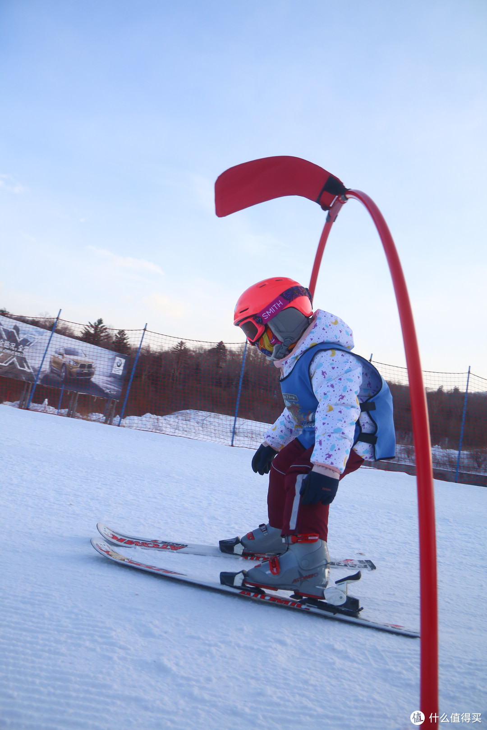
distance between the red helmet with pattern at pixel x=274, y=315 and the white ski at pixel x=251, y=594 (centimeters) ... 90
the red helmet with pattern at pixel x=274, y=315 range from camera (centimeters) ... 163
estimated depth of the child skier at pixel x=307, y=433 (centimeters) ... 170
dist the point at x=258, y=168 to the child skier at pixel x=307, y=433 (centimeters) ... 98
closer to viewer the point at x=258, y=168 vs the point at x=331, y=445 ... point at x=331, y=445
depth order the white ski at pixel x=251, y=594 vs the point at x=299, y=322 - farther ... point at x=299, y=322
